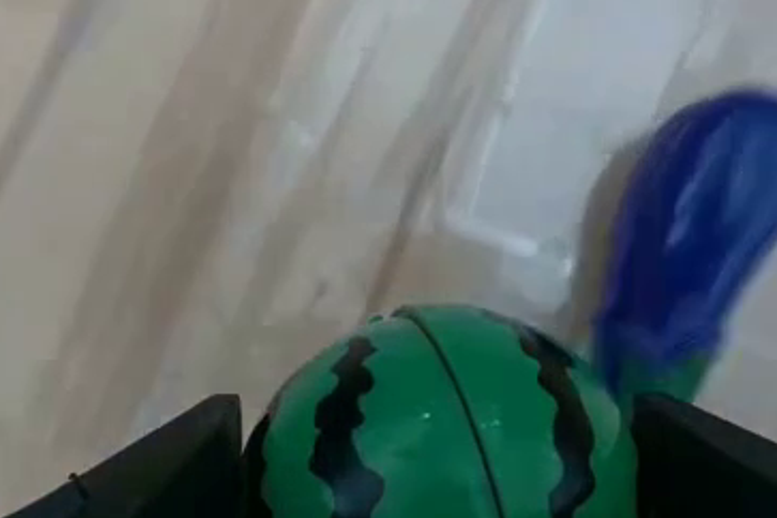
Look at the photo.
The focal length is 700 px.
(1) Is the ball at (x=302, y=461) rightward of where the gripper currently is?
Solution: no
